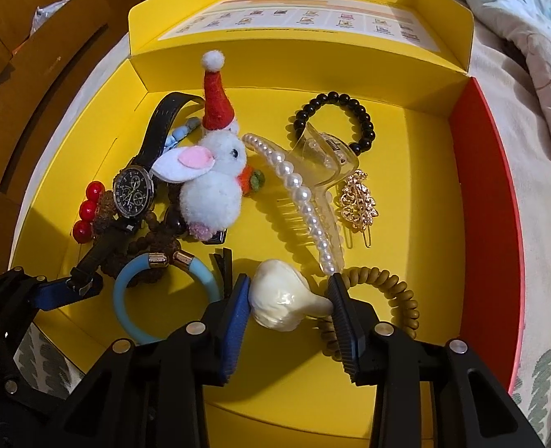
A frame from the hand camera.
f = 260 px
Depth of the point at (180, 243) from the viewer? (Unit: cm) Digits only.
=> 15.9
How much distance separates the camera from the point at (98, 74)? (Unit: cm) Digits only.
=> 28.1
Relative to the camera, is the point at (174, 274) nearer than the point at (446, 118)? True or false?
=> true
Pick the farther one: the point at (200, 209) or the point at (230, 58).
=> point at (230, 58)
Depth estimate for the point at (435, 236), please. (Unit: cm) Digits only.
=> 14.0
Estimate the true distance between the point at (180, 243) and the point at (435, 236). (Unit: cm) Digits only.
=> 16.4
